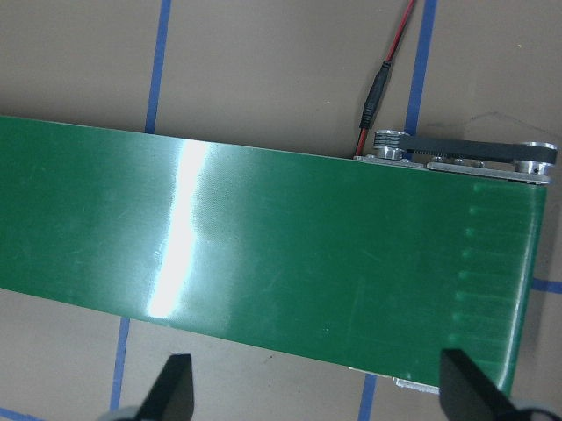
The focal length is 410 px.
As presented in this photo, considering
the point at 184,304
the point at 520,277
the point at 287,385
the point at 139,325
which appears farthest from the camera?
the point at 139,325

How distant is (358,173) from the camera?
0.965 ft

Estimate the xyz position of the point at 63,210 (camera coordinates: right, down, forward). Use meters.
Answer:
(-0.187, 0.002, 0.340)

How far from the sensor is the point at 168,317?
0.322m

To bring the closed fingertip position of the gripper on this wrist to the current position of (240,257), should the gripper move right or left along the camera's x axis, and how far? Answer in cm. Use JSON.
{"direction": "left", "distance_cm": 4.6}

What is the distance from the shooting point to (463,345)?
28.5cm

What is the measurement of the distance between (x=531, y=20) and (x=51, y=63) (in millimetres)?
450

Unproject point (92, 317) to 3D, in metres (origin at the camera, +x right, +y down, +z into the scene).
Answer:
(-0.198, 0.113, 0.414)

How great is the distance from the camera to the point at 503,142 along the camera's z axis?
1.102 ft

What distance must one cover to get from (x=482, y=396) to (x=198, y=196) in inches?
9.72

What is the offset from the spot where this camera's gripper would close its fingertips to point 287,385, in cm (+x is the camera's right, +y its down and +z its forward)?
(-0.9, 10.6, 21.8)

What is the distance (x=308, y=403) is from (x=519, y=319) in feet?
0.652

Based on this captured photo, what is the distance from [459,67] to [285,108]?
151mm

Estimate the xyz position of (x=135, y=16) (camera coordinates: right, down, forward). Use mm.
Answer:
(-147, -188, 396)

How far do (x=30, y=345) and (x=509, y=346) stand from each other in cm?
45.6

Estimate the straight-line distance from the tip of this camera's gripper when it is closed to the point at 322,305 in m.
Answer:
0.143

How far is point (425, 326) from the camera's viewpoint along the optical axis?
28.9cm

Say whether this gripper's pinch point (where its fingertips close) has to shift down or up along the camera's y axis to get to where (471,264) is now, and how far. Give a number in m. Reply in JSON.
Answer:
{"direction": "up", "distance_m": 0.021}

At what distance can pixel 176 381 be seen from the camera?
0.407ft

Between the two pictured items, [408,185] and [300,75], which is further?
[300,75]

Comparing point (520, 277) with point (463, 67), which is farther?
point (463, 67)

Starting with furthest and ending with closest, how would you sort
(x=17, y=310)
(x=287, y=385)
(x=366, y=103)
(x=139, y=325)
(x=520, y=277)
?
(x=17, y=310), (x=139, y=325), (x=287, y=385), (x=366, y=103), (x=520, y=277)

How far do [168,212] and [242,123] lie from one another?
113 millimetres

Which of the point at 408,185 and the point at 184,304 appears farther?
the point at 184,304

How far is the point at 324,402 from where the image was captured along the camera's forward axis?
1.219ft

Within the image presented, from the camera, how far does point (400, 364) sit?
0.292 metres

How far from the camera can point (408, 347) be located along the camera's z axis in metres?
0.291
